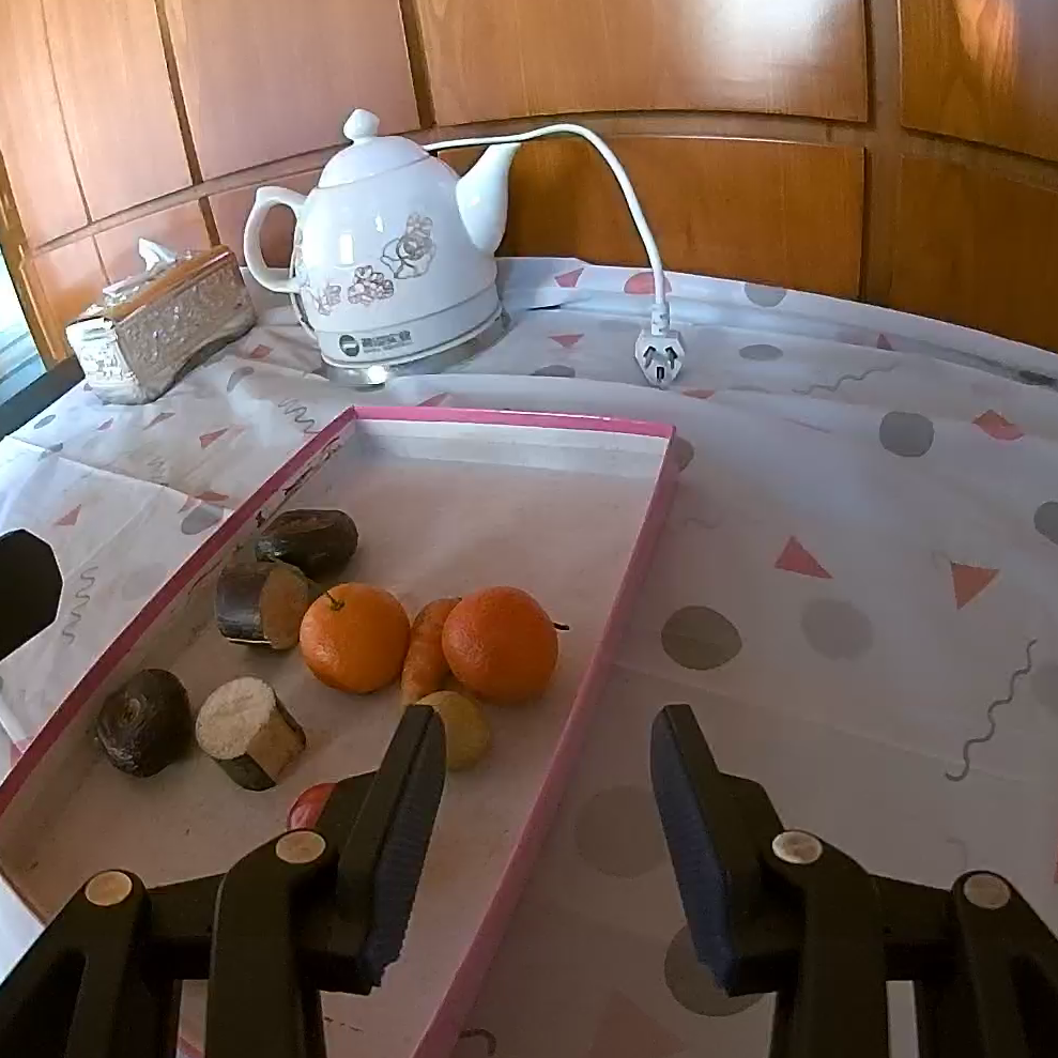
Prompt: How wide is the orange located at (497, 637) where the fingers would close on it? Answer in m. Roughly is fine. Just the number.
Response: 0.04

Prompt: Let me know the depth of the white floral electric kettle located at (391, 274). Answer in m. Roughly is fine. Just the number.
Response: 0.41

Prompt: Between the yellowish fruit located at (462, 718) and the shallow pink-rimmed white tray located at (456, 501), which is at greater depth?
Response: shallow pink-rimmed white tray

